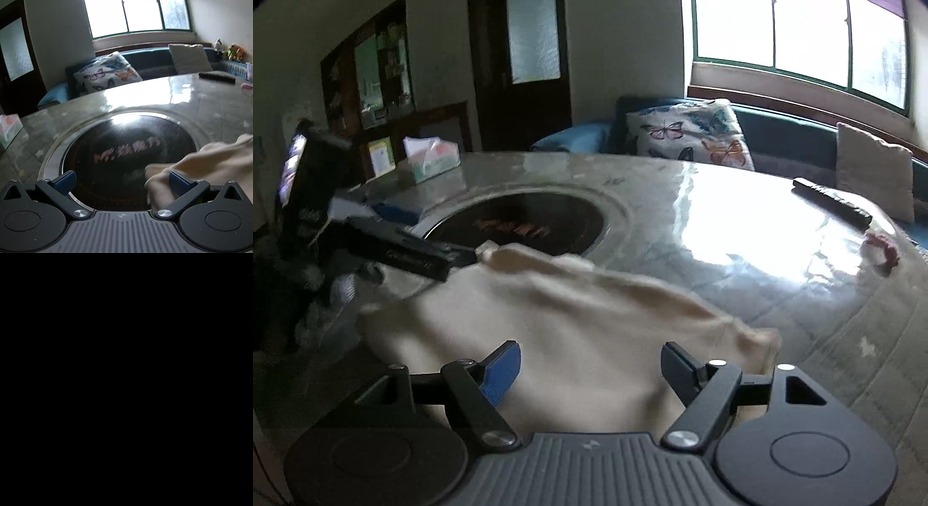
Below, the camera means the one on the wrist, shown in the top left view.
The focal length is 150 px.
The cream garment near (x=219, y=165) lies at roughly 0.141 m from the camera.
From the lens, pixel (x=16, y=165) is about 0.234 m away.
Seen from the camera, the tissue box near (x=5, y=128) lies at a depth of 0.303 m.
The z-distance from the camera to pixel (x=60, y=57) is 1.546 m.
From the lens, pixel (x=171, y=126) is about 0.263 m away.
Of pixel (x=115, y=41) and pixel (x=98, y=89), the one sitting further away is pixel (x=115, y=41).
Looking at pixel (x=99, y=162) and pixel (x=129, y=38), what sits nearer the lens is pixel (x=99, y=162).
